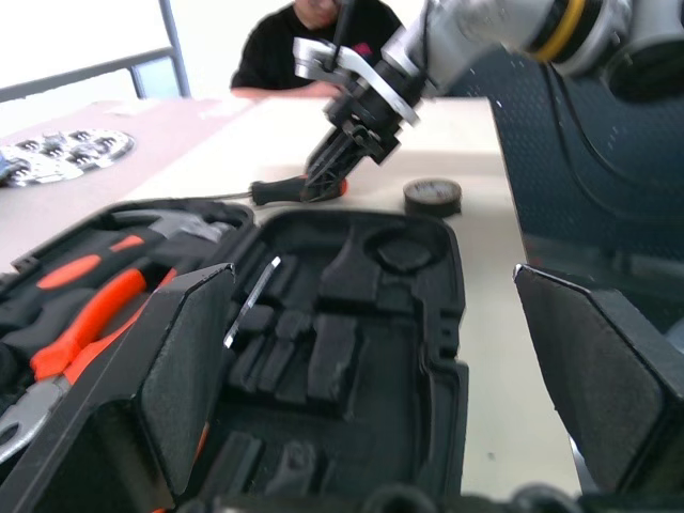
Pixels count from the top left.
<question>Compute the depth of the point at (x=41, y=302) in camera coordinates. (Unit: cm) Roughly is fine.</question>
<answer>24 centimetres.</answer>
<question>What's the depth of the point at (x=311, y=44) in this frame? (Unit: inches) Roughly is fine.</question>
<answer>12 inches.</answer>
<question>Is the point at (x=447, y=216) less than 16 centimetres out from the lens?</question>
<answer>No.</answer>
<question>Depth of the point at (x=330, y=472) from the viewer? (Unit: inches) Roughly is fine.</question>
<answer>7 inches.</answer>
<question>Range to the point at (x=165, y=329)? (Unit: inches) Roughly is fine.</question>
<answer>3 inches.</answer>
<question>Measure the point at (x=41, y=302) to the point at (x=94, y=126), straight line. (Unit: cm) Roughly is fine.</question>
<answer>54 centimetres.</answer>
